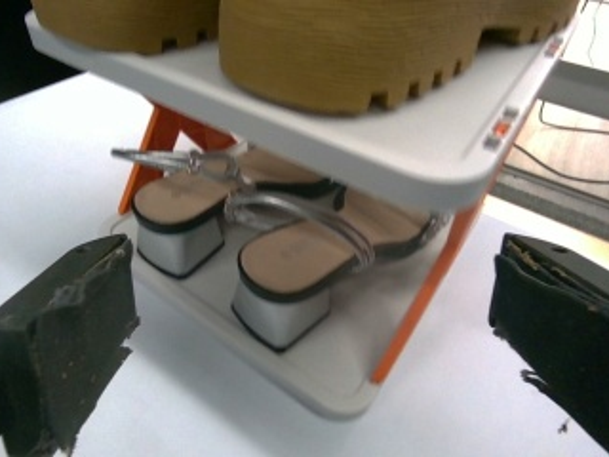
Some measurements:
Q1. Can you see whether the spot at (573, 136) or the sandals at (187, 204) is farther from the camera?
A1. spot at (573, 136)

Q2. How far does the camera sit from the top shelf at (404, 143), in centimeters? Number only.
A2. 13.8

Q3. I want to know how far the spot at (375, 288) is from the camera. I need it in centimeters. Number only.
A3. 30.4

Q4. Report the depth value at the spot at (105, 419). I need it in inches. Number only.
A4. 8.9

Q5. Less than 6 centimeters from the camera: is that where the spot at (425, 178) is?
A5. No

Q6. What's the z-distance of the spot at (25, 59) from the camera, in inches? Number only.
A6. 39.0

